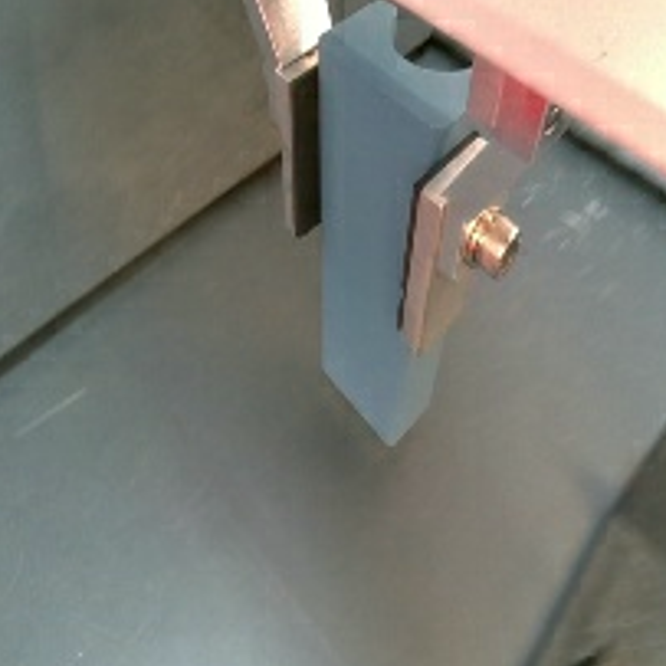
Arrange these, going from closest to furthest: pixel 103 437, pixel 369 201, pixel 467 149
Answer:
pixel 467 149 < pixel 369 201 < pixel 103 437

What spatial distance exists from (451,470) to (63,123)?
0.650 feet

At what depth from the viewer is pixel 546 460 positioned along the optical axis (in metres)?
0.207

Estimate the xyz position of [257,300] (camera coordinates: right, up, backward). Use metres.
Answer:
(-0.035, 0.011, -0.243)

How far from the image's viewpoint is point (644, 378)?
227 mm

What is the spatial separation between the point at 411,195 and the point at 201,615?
0.418 ft

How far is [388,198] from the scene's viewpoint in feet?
0.457

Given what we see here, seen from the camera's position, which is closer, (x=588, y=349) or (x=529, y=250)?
(x=588, y=349)

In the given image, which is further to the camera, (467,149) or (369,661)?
(369,661)

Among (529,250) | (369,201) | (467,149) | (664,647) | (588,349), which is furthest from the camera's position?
(529,250)

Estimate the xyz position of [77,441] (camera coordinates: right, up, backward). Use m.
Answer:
(-0.103, -0.033, -0.206)

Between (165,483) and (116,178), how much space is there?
110 mm

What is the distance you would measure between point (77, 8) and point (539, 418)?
0.784 ft

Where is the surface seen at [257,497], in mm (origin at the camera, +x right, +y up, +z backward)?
(-29, -48, -197)

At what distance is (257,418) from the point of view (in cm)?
21.3

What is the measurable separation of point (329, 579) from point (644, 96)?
0.153 m

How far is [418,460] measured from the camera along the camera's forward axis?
8.11 inches

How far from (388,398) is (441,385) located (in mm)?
49

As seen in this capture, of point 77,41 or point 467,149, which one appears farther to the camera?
point 77,41

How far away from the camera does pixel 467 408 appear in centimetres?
21.8

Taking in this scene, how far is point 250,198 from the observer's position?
0.275m

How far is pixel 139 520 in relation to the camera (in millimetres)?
191

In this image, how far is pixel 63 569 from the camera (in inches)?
7.15
